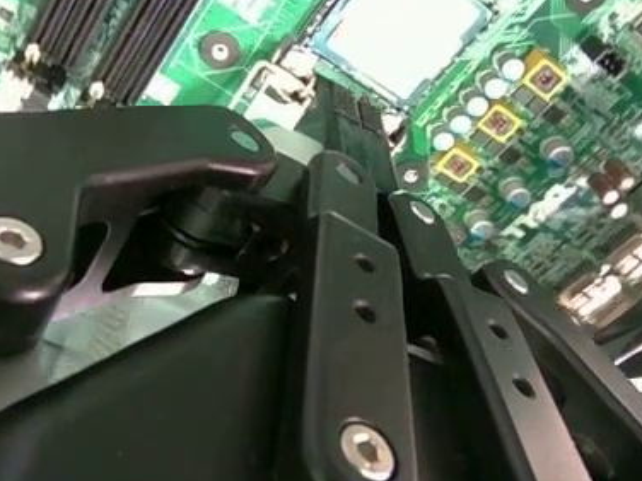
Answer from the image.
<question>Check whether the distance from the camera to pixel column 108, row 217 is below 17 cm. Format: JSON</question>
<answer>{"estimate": true}</answer>
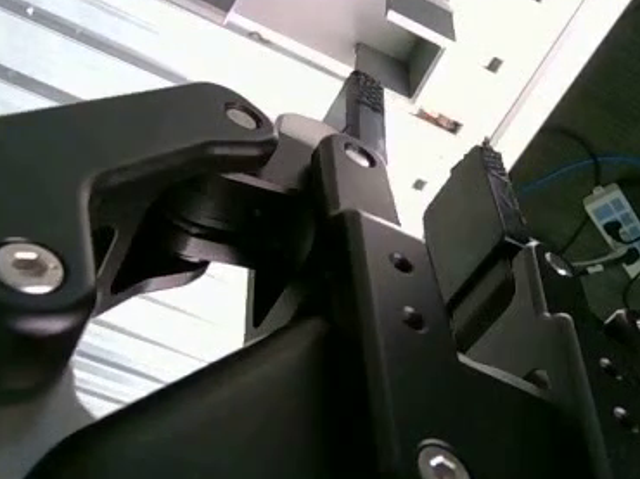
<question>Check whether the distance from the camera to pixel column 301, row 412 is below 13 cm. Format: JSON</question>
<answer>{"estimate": true}</answer>
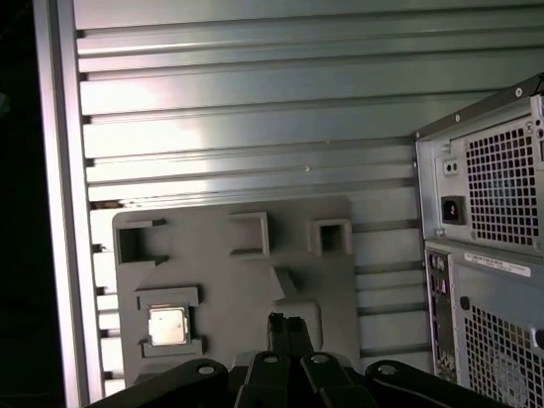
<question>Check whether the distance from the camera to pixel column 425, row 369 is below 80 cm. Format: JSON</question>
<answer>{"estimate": true}</answer>
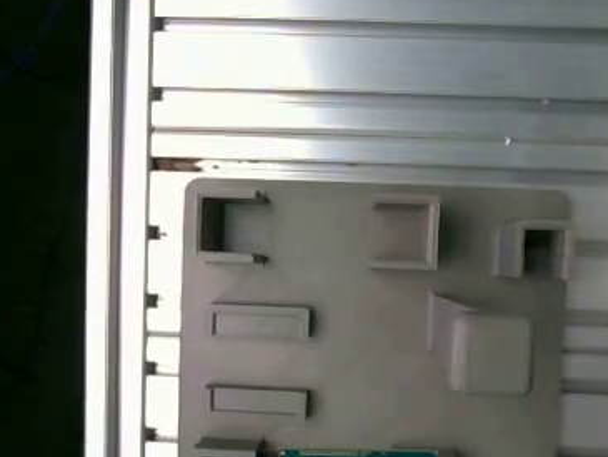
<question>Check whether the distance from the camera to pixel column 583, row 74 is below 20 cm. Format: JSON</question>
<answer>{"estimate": false}</answer>
